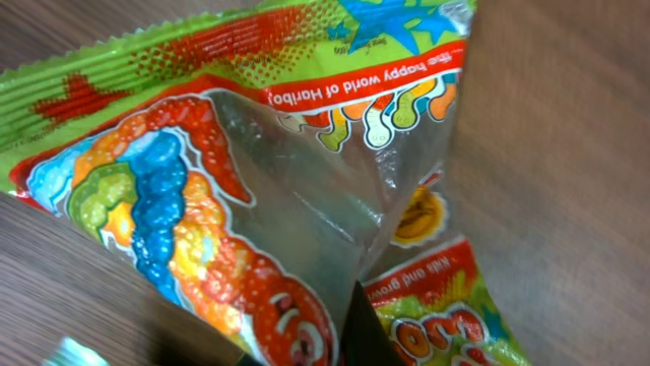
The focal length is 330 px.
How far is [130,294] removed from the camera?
13.8 centimetres

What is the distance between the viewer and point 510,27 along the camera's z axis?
0.399 feet

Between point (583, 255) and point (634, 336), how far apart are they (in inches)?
1.82

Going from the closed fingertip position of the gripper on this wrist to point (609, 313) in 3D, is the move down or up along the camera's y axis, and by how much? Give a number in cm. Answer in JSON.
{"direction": "down", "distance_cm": 2.3}

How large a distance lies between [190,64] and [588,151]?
0.516 ft

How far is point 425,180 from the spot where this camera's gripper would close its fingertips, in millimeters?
60

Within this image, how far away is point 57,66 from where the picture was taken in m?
0.12

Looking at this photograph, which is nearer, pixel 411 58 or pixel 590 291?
pixel 411 58

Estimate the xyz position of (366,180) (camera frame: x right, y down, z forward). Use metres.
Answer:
(0.014, -0.001, 0.120)

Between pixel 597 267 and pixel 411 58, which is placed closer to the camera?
pixel 411 58

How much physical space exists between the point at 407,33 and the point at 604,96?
8.2 cm

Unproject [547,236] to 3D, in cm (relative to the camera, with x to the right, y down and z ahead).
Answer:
(9.2, 2.2, 13.6)

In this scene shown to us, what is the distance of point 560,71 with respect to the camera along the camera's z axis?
125 millimetres

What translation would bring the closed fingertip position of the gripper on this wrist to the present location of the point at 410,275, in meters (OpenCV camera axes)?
(0.032, 0.000, 0.026)

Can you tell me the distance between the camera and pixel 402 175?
0.12 metres

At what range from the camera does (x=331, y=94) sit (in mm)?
118

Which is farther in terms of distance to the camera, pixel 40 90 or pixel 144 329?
pixel 144 329

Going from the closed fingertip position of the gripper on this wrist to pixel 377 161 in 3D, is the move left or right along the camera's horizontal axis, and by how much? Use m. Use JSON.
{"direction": "right", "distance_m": 0.019}

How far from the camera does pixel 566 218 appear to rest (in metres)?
0.14

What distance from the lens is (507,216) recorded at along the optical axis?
134mm

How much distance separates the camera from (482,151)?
130mm

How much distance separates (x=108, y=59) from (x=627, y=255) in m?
0.22

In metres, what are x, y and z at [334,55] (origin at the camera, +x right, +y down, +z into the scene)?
(0.003, -0.045, 0.117)

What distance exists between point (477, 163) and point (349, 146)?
5.3 cm

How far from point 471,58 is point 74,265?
0.590 feet
